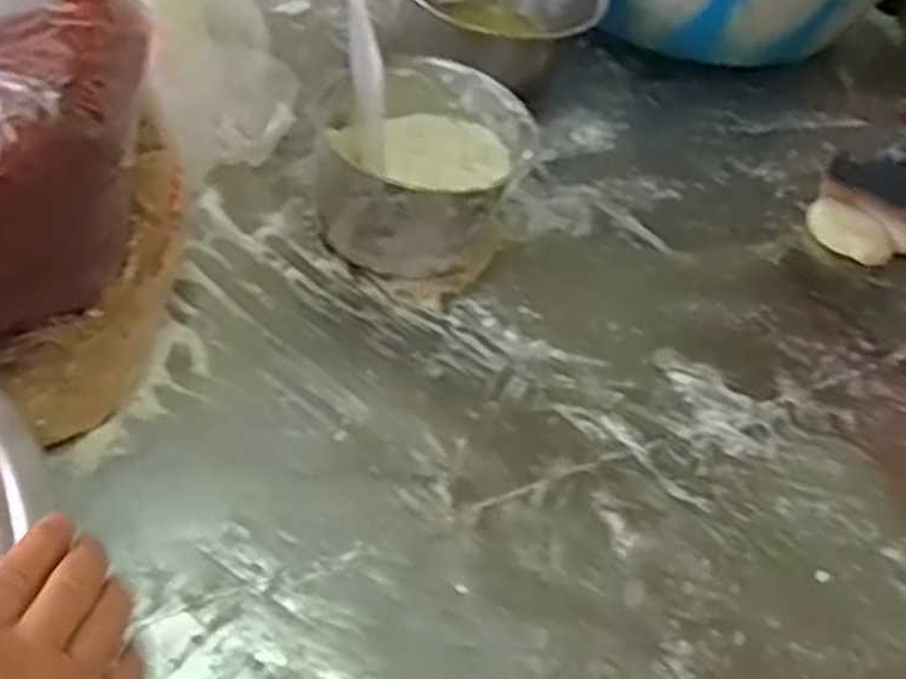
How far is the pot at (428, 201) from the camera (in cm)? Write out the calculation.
Edge pixels: (425, 57), (425, 281)
True span ≈ 16.1 cm
Span in pixels = 281 − 57 = 224 px
Focal length ≈ 940 px
Depth = focal length × true span / span in pixels = 940 × 16.1 / 224 = 67.6 cm
